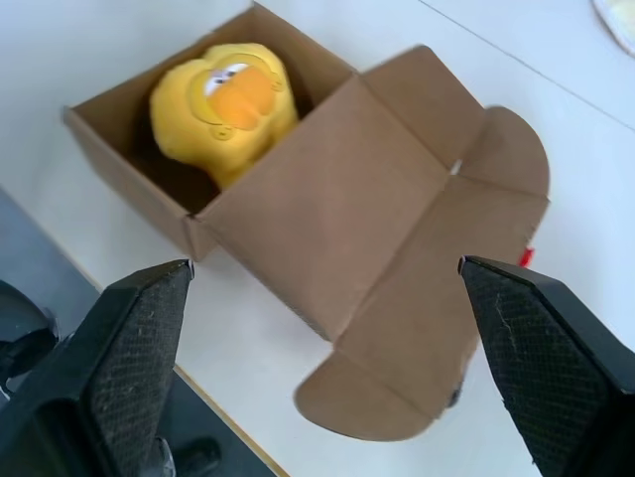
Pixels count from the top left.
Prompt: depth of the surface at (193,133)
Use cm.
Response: roughly 22.4 centimeters

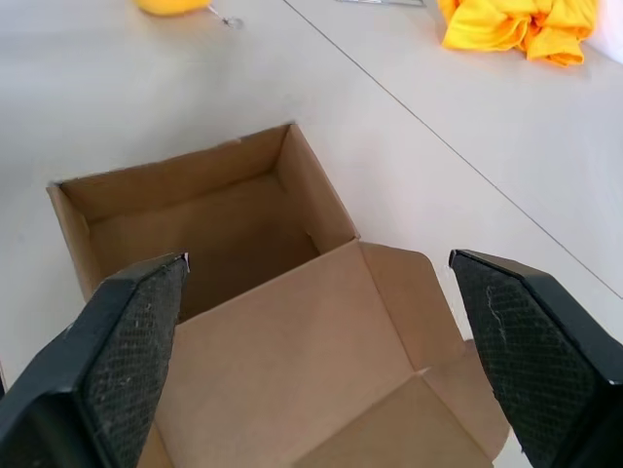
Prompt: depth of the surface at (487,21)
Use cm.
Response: roughly 49.9 centimeters

